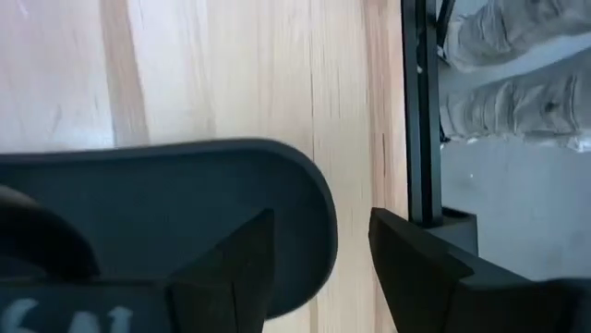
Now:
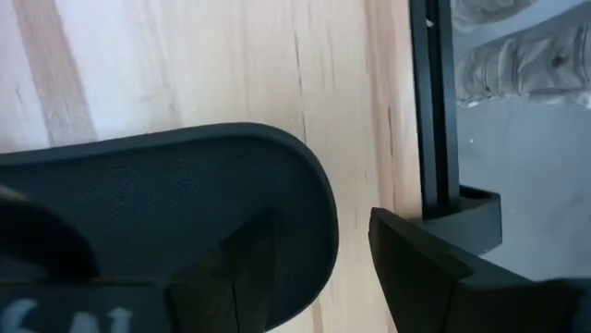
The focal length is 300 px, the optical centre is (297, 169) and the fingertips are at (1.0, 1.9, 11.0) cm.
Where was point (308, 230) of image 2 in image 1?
[312, 232]
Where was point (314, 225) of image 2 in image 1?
[317, 228]
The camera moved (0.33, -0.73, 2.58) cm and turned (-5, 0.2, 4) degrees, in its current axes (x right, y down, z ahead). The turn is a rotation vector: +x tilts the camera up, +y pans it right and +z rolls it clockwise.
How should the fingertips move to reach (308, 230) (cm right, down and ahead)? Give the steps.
Same point in image 1: (312, 232)
Lens distortion: small
With the camera's turn undone = (312, 232) rotated by (5, -0.2, -4) degrees = (314, 204)
Parallax in y = 204 - 230 = -26 px
Pixels from centre = 204 - 169 = 35 px
Depth = (focal length * move down - pixels from centre * move ahead) / parallax = (300 * (-0.73) - 35 * 2.58) / (-26) = (-219 - 90.3) / (-26) = -309.3 / (-26) = 11.9 cm
Right of the camera = (x - centre x) * depth / focal length = (308 - 297) * 11.9 / 300 = 0.4 cm
Down from the camera = (y - centre y) * depth / focal length = (230 - 169) * 11.9 / 300 = 2.4 cm
From the fingertips = (right, down, depth) - fingertips = (0.4, 2.4, 11.9) - (1.0, 1.9, 11.0) = (-0.6, 0.5, 0.9) cm
Between the fingers? maybe
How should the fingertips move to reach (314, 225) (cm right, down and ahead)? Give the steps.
Same point in image 1: (317, 228)
Lens distortion: small
With the camera's turn undone = (317, 228) rotated by (5, -0.2, -4) degrees = (319, 200)
Parallax in y = 200 - 225 = -25 px
Pixels from centre = 200 - 169 = 31 px
Depth = (focal length * move down - pixels from centre * move ahead) / parallax = (300 * (-0.73) - 31 * 2.58) / (-25) = (-219 - 79.98) / (-25) = -298.98 / (-25) = 12.0 cm
Right of the camera = (x - centre x) * depth / focal length = (314 - 297) * 12.0 / 300 = 0.7 cm
Down from the camera = (y - centre y) * depth / focal length = (225 - 169) * 12.0 / 300 = 2.2 cm
From the fingertips = (right, down, depth) - fingertips = (0.7, 2.2, 12.0) - (1.0, 1.9, 11.0) = (-0.3, 0.3, 1.0) cm
Between the fingers? maybe
